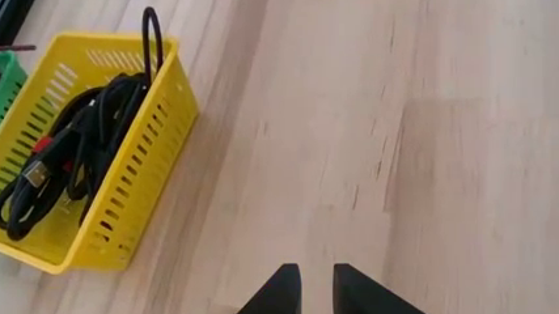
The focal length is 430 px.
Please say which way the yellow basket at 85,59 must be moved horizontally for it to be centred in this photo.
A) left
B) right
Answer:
B
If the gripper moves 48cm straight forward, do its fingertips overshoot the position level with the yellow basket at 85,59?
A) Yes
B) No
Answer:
A
